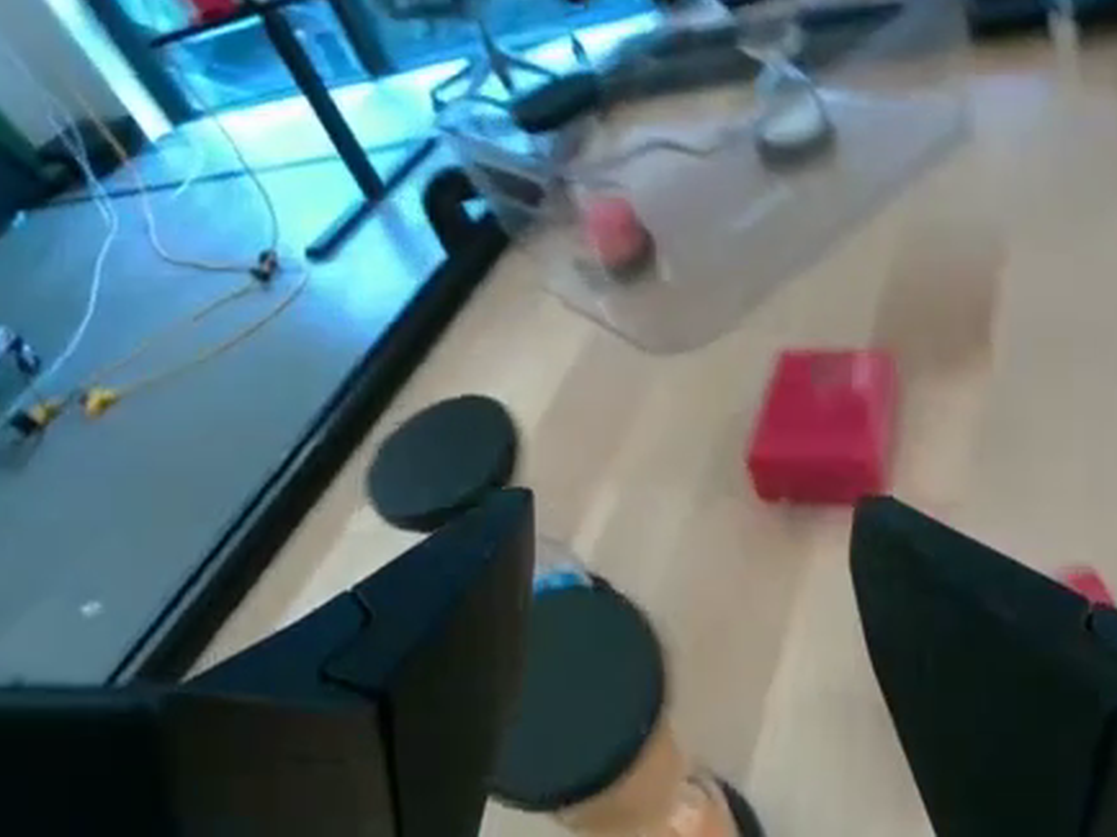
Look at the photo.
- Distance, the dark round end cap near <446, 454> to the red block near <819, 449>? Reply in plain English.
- The distance separating the dark round end cap near <446, 454> and the red block near <819, 449> is roughly 128mm.
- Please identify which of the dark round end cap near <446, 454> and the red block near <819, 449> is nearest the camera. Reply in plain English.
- Between the dark round end cap near <446, 454> and the red block near <819, 449>, the one that comes first in depth is the dark round end cap.
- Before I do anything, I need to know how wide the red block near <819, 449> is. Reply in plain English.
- The true width of the red block near <819, 449> is 47mm.
